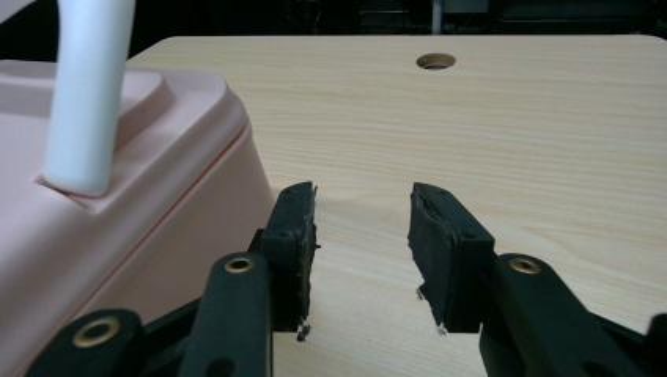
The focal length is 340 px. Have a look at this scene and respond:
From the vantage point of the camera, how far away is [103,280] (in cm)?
10.3

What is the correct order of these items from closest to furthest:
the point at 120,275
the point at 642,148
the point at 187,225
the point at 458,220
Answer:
the point at 458,220
the point at 120,275
the point at 187,225
the point at 642,148

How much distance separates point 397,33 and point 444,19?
1.137 ft

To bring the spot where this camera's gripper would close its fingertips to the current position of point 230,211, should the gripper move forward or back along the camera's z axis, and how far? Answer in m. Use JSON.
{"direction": "forward", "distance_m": 0.039}

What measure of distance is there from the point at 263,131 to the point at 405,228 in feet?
0.671

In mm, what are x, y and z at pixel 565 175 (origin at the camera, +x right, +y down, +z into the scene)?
(186, -10, 272)

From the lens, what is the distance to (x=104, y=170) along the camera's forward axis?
0.104 meters

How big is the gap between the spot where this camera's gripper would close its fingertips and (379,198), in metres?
0.175

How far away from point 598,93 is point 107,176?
1.387 ft

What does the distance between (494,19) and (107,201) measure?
1.250 m

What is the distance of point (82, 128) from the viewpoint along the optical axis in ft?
0.324

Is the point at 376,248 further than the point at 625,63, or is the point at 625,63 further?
the point at 625,63

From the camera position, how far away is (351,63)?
0.475 m

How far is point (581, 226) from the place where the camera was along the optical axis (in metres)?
0.236

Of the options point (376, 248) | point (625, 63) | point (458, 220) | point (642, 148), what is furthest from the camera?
point (625, 63)

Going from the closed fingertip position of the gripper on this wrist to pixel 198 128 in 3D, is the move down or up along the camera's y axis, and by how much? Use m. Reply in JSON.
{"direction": "up", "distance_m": 0.030}

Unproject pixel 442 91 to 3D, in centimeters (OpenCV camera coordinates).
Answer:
(12.5, -10.9, 38.8)

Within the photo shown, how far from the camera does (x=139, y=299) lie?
11.4cm

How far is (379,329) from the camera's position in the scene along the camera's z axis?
20.7 cm

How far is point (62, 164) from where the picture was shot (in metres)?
0.099

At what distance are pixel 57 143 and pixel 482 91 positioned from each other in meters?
0.381

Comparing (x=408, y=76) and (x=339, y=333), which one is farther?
(x=408, y=76)

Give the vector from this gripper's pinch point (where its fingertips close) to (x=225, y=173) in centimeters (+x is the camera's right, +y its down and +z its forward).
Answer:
(-5.4, -1.3, 3.0)

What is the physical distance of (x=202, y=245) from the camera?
0.138 m

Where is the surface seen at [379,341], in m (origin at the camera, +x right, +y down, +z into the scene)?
(0.028, 0.091, 0.202)

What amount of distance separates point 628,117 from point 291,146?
317 mm

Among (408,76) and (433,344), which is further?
(408,76)
